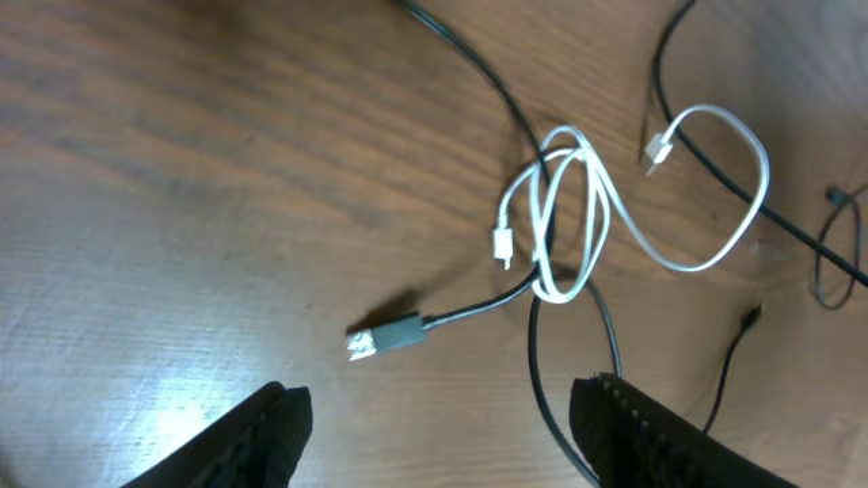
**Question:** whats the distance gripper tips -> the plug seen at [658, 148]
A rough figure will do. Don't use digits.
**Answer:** Two hundred seventy-seven millimetres

